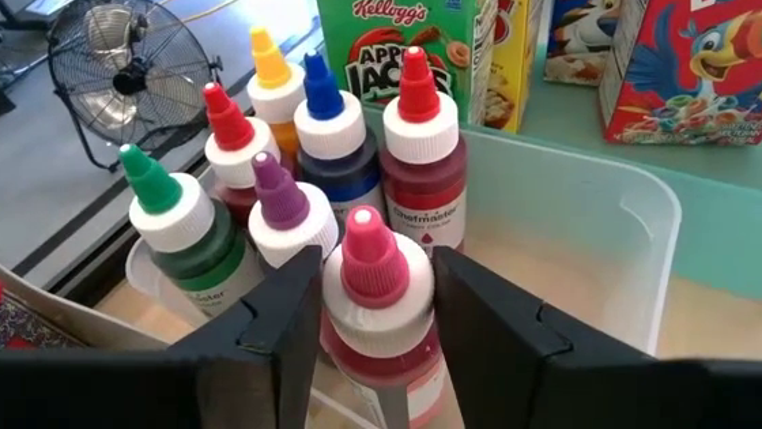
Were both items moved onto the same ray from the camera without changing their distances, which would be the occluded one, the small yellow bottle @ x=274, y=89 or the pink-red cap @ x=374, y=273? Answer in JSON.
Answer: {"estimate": "the small yellow bottle"}
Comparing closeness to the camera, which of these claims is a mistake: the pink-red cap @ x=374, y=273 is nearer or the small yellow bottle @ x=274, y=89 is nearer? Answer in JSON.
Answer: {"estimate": "the small yellow bottle is nearer"}
